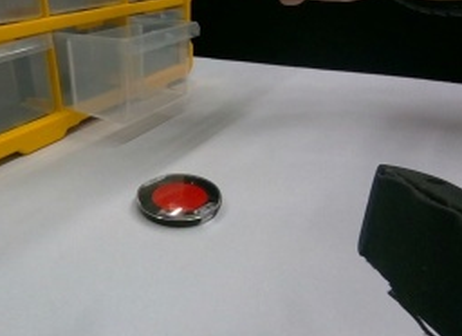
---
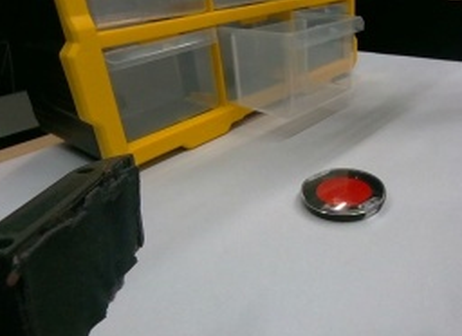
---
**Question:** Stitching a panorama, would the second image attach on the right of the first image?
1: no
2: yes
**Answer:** 1

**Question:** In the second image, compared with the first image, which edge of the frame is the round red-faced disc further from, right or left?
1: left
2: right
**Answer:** 1

